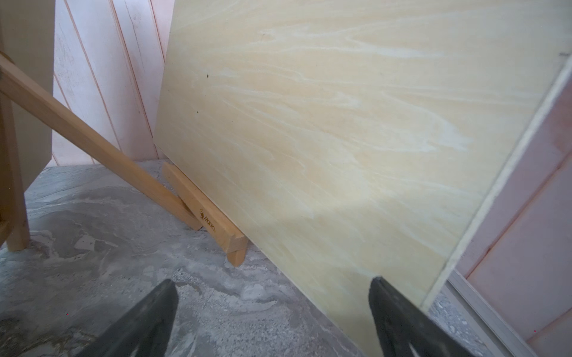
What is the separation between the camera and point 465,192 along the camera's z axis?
0.099m

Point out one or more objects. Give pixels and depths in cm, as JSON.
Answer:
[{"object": "slanting easel slat", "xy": [92, 145], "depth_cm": 18.7}]

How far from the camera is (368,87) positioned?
130 mm

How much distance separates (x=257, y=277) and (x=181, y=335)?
0.278 ft

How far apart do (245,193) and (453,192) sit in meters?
0.164

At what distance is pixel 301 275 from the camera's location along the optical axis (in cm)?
16.4

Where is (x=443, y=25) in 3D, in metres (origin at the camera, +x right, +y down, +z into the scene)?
(0.089, -0.074, 0.105)

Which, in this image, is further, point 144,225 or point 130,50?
point 130,50

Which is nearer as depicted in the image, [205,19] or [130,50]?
[205,19]

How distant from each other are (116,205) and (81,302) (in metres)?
0.156

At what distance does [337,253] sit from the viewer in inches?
5.65

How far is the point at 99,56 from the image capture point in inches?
15.37

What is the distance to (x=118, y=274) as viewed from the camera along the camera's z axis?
0.760 feet

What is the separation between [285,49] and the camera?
177mm

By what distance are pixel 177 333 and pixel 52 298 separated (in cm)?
14.7

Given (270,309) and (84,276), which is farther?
(84,276)

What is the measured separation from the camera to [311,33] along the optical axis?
16.0 centimetres

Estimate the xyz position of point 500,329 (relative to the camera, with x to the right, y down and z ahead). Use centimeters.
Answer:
(23.8, 15.0, 21.1)
